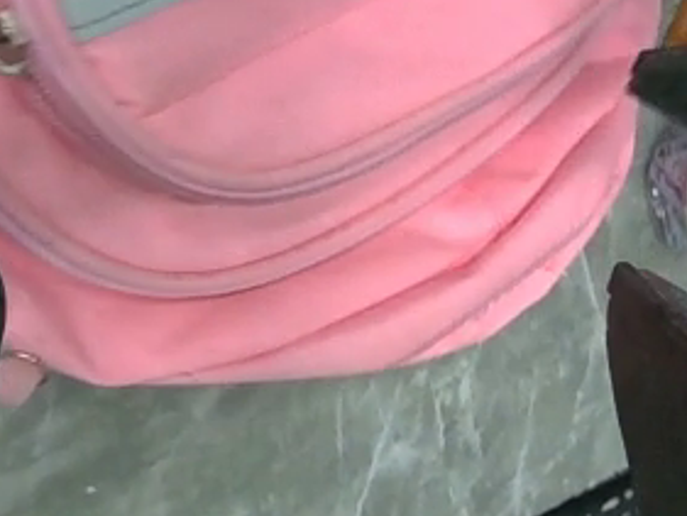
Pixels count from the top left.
Question: Out of pixel <311, 392> and pixel <108, 28>, which one is the farther away?
Answer: Farther: pixel <311, 392>

Question: Out of pixel <600, 69> and pixel <262, 316>, which one is the farther away?
Answer: Farther: pixel <600, 69>

Question: Out of pixel <253, 394> and pixel <575, 45>, which one is the farther away?
Answer: Farther: pixel <253, 394>

